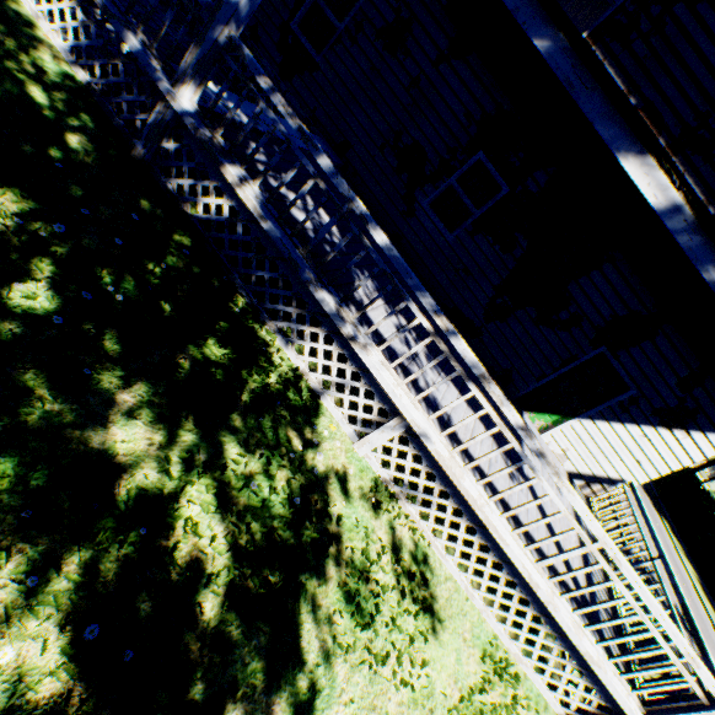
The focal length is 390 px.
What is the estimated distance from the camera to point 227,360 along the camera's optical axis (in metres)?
4.65

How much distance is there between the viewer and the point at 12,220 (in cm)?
369

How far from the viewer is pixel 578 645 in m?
4.80

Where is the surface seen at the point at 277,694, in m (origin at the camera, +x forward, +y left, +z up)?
(3.01, 0.62, -2.62)

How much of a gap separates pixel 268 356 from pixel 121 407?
2036mm

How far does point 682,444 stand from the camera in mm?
8221

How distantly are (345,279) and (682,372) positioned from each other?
732 cm

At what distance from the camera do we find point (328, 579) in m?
3.94

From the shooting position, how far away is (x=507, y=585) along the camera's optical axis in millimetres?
6388

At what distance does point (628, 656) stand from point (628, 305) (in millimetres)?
6203

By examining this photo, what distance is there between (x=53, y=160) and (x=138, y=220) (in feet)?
3.06

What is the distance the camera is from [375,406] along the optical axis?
17.2ft

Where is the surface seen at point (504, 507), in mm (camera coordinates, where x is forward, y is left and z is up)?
(5501, -2108, -2156)

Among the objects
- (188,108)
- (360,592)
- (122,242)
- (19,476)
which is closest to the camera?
(19,476)

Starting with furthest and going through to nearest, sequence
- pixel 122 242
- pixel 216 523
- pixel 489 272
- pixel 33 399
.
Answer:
pixel 489 272
pixel 122 242
pixel 216 523
pixel 33 399

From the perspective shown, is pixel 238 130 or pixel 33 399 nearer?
pixel 33 399

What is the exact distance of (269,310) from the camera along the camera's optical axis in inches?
227

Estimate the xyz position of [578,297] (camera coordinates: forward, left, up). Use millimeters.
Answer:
(8284, -4732, 1265)

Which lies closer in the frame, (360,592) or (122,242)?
(360,592)

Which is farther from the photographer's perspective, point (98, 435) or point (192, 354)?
point (192, 354)

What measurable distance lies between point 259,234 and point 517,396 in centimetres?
702

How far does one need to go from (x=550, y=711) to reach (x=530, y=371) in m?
6.10

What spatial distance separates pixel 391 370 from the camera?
5001mm
